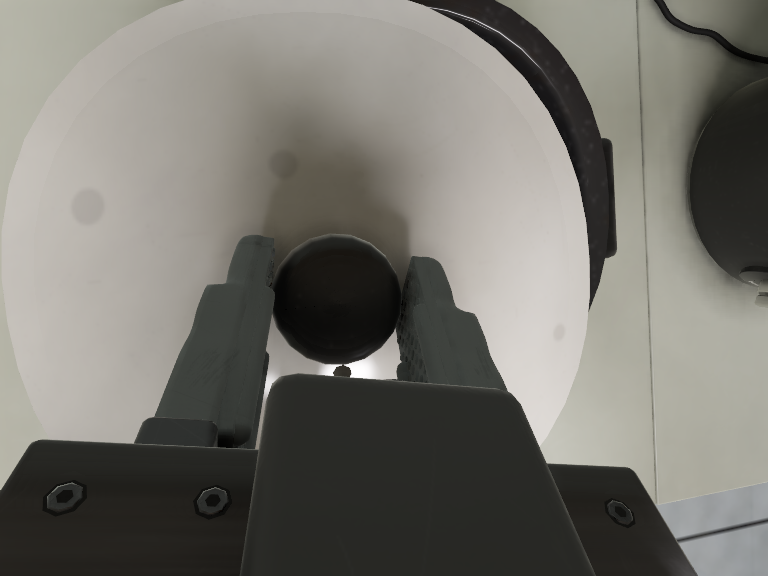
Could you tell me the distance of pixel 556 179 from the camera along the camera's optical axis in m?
0.208

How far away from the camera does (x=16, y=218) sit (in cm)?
17.3

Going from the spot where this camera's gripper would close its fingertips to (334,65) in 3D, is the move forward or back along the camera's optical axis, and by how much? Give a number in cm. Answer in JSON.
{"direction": "forward", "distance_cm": 2.1}

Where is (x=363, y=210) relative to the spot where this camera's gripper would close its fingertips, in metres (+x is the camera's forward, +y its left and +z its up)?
(0.016, -0.008, 0.027)

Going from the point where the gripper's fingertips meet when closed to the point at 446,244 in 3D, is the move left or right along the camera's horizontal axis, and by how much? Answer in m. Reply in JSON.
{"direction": "right", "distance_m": 0.039}

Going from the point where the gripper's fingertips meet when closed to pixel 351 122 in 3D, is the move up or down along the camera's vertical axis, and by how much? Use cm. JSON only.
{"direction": "up", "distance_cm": 5.9}

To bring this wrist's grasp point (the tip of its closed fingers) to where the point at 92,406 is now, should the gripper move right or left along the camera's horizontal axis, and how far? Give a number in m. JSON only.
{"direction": "left", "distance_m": 0.095}

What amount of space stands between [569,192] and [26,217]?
0.217 meters

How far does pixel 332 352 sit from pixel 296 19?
12.9cm

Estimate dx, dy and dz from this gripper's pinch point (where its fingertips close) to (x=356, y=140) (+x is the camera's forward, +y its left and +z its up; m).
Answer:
(0.017, -0.005, 0.053)

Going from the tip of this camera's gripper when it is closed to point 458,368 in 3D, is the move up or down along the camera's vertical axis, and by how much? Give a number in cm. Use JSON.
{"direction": "down", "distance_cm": 2.1}

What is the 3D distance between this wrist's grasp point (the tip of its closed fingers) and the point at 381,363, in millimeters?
40

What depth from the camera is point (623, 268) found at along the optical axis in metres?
0.495

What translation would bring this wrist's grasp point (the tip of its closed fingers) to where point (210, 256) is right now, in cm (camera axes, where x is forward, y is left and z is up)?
(0.9, 4.6, 0.9)

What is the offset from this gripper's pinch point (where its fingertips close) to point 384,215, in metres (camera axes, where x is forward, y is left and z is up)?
(0.018, -0.015, 0.025)

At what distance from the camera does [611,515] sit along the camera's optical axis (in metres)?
0.073

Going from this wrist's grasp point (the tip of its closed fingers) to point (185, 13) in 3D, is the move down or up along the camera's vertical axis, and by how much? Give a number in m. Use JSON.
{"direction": "up", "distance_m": 0.101}

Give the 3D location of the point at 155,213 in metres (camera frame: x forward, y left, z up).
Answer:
(0.167, 0.081, 0.026)

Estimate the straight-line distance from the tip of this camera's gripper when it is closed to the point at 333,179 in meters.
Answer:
0.040
